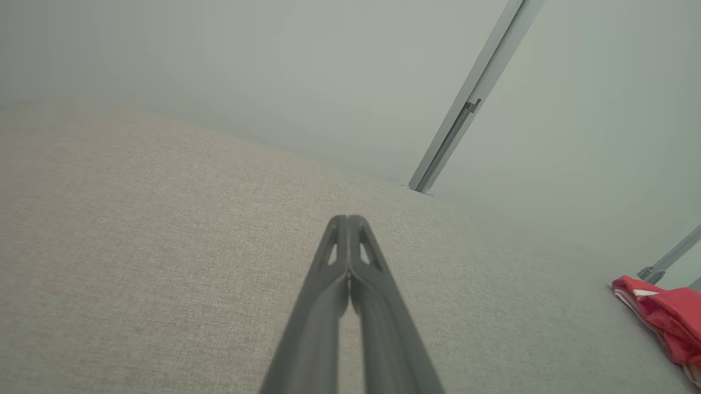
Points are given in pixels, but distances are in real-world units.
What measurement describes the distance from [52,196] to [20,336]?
0.12 meters

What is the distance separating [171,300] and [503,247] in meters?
0.41

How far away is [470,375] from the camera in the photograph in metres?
0.23

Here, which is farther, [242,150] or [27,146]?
[242,150]

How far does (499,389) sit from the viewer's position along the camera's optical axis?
0.23 m

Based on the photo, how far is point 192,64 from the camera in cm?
61.8

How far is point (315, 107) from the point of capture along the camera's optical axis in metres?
0.69

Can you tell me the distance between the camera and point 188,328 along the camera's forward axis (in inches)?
7.55

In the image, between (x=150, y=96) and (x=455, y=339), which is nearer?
(x=455, y=339)

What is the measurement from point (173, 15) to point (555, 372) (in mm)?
785

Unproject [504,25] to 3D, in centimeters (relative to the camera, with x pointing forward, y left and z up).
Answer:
(64.0, -32.7, 36.5)

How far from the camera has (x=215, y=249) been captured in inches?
9.74

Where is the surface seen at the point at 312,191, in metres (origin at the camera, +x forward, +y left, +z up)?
(0.370, 0.046, 0.007)

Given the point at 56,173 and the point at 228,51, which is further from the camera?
the point at 228,51

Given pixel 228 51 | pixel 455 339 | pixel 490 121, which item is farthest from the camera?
pixel 490 121

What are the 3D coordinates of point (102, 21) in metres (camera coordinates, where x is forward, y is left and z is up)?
(0.560, 0.466, 0.330)

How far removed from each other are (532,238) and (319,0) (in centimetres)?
58.2

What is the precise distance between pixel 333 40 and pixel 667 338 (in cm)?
71.4

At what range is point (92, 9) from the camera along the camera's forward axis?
21.54 inches

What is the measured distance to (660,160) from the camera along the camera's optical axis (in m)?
0.83

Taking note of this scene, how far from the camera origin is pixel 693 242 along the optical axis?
0.97m

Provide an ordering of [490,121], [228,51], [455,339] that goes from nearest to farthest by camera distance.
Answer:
[455,339]
[228,51]
[490,121]

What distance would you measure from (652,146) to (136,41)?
4.206ft
